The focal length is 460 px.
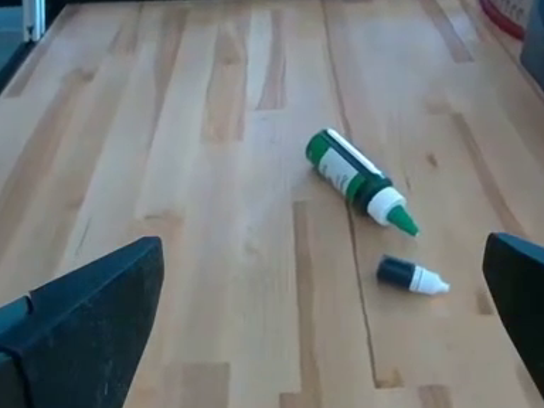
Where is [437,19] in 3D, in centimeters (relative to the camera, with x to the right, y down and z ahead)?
(22.1, -24.7, 59.3)

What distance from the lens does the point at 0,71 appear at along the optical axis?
21.49 inches

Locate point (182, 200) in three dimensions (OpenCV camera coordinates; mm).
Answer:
(-75, -3, 389)

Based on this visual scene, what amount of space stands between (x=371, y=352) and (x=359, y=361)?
0.035 ft

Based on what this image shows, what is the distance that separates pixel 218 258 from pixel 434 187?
0.189 metres

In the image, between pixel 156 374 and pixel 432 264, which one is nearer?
pixel 156 374

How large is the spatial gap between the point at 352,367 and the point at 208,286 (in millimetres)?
112

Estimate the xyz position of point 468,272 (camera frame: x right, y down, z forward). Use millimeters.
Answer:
(141, 49, 327)

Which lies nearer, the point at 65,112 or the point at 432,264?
the point at 432,264

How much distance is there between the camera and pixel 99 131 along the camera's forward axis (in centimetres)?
45.8

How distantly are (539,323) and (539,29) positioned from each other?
490 mm

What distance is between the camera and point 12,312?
70 mm

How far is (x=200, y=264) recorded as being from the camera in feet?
1.130

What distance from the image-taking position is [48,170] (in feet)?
1.384

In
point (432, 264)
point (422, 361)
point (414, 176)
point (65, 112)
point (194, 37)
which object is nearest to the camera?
point (422, 361)

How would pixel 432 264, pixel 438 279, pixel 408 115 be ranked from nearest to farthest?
pixel 438 279 < pixel 432 264 < pixel 408 115

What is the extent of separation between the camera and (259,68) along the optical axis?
1.722 ft

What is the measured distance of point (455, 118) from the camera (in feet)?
1.466

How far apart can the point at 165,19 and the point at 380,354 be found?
1.732 ft

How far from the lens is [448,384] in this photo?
275 mm

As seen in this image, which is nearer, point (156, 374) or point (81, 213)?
point (156, 374)

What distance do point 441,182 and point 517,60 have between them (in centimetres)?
24.2

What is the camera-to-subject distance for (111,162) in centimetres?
42.6
